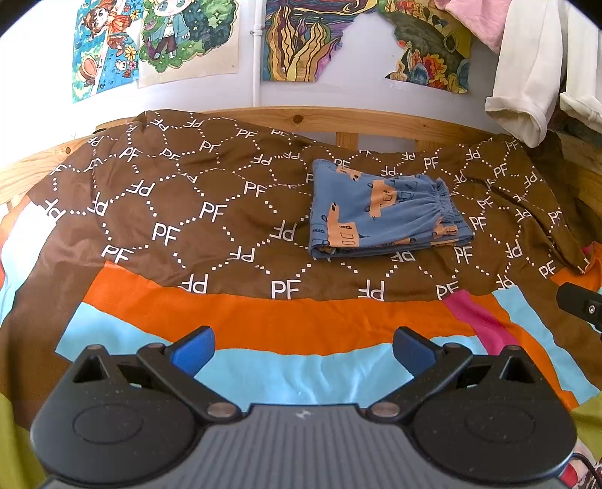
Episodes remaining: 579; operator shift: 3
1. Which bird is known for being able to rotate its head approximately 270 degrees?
The owl.
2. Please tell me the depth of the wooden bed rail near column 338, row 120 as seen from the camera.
54.6 centimetres.
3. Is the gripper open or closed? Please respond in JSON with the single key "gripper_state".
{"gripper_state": "open"}
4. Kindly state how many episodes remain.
There are 579 episodes remaining.
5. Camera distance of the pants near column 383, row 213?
35.3 centimetres.
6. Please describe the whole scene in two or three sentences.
A bed with a wooden frame is covered by a brown textile with white lettering and bands of orange, light blue and pink, and a folded blue garment with orange animal figures lies on it. Colourful pictures hang on the white wall behind, and pale clothing hangs at the upper right. A dark gripper occupies the foreground.
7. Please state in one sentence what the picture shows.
The picture shows a gripper facing a bed with a patterned brown cover, on which a folded blue garment rests.
